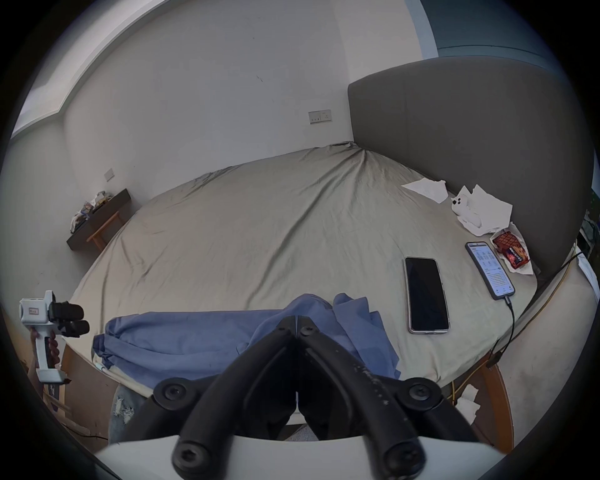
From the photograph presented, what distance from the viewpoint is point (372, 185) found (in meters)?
0.599

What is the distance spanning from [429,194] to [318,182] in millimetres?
424

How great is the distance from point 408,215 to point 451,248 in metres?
0.154

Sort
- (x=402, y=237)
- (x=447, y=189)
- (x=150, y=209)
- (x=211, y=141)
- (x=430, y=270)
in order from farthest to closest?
1. (x=211, y=141)
2. (x=150, y=209)
3. (x=447, y=189)
4. (x=402, y=237)
5. (x=430, y=270)

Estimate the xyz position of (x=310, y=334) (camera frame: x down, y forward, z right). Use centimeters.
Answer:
(4.7, 8.1, 0.5)

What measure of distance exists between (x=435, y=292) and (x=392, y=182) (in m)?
0.491

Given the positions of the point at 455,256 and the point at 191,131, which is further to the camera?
the point at 191,131

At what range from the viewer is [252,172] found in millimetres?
1026

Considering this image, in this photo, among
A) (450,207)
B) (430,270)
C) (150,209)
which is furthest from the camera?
(150,209)

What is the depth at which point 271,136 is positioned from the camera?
1220mm

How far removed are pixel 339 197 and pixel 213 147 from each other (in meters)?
1.215

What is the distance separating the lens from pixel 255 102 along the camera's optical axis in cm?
104.1

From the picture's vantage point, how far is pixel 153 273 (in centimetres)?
42.4

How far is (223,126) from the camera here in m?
1.110

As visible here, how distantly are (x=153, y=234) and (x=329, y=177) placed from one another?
839 mm

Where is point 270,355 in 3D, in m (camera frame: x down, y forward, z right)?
(0.050, 0.066, -0.013)

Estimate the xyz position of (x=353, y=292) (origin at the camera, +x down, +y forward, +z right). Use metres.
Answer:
(0.091, 0.293, 0.094)

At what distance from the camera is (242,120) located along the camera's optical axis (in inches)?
43.79

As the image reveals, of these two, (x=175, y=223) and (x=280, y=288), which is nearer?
(x=280, y=288)

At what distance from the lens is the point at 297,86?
994 mm

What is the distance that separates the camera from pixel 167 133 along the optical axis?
1033 millimetres

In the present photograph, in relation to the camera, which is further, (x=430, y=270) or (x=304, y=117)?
(x=304, y=117)

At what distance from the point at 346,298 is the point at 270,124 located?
4.467ft
